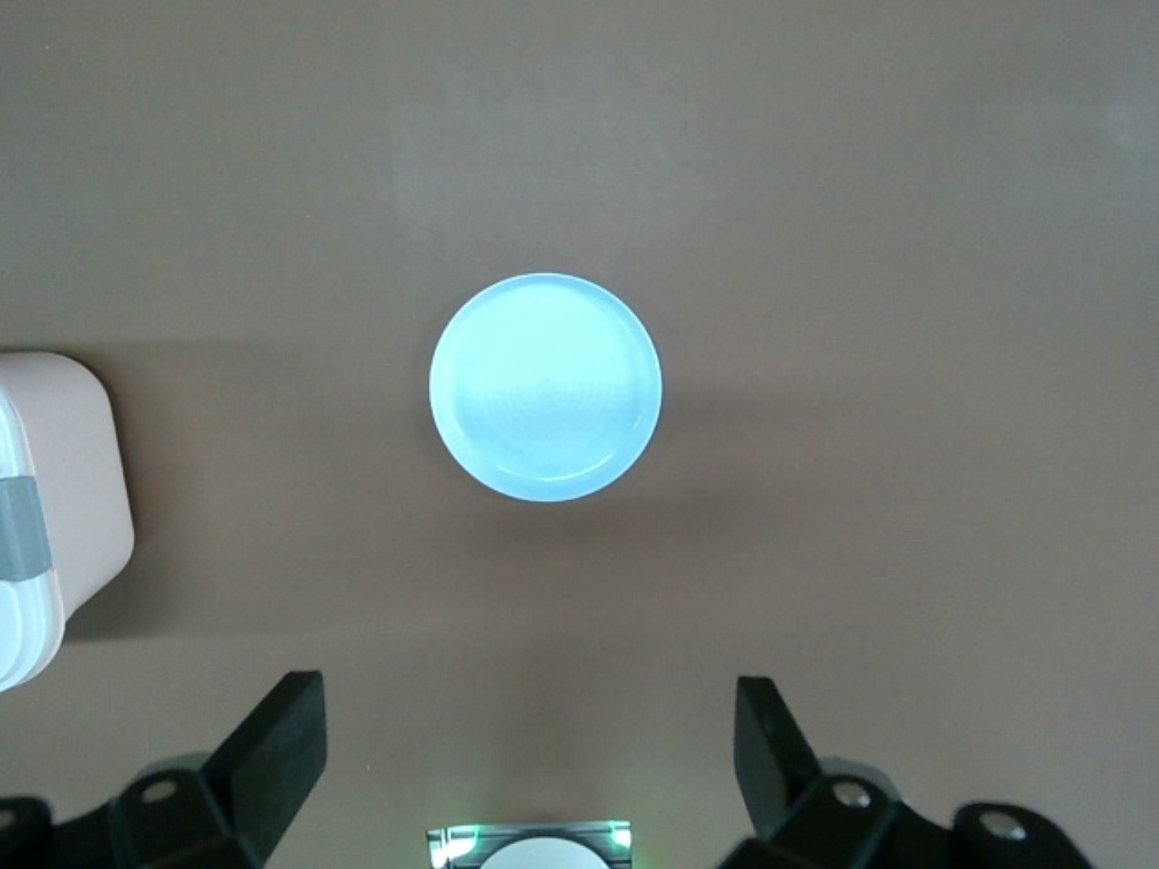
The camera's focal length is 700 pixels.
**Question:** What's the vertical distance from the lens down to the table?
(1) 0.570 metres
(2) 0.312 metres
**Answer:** 1

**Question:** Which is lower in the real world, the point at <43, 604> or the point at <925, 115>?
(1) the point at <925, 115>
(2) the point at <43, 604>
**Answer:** 1

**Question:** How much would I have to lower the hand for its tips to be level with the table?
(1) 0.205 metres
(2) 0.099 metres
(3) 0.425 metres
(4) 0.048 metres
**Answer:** 3

